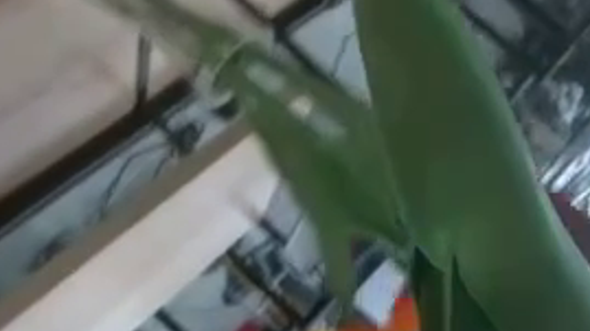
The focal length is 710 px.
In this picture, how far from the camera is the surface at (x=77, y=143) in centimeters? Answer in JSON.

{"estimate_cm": 60.0}

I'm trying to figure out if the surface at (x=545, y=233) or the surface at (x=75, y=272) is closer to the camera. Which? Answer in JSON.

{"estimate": "surface at (x=545, y=233)"}

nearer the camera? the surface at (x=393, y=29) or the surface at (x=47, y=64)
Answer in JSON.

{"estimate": "surface at (x=393, y=29)"}

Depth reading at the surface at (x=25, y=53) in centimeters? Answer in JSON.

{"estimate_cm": 46.8}

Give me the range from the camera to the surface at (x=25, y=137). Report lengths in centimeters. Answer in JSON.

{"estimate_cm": 53.4}

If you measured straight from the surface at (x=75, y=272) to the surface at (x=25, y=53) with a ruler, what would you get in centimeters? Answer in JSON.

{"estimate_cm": 17.6}

